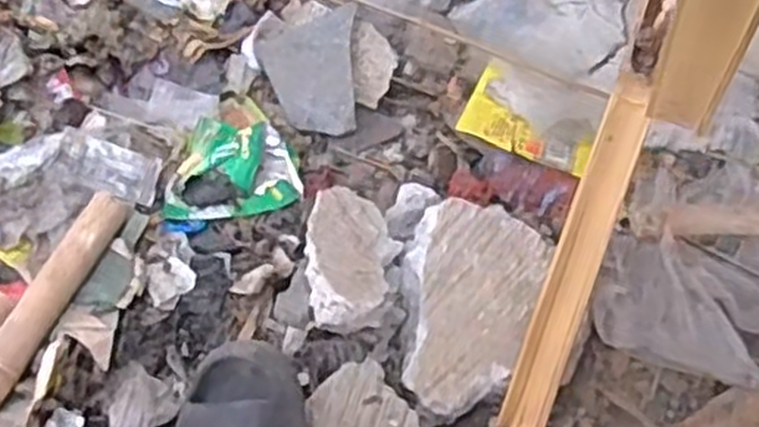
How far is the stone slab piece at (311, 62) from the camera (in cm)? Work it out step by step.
Edge pixels: (339, 6), (339, 136)
Physical size ≈ 15.5 cm
Size in the image = 136 - 6 = 130 px
Focal length ≈ 880 px
Depth = focal length × physical size / size in the image = 880 × 15.5 / 130 = 104.9 cm
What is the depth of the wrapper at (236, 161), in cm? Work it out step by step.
Edge pixels: (165, 188), (303, 187)
Physical size ≈ 15.7 cm
Size in the image = √((303 - 165)² + (188 - 187)²) = 138 px
Depth = focal length × physical size / size in the image = 880 × 15.7 / 138 = 100.1 cm
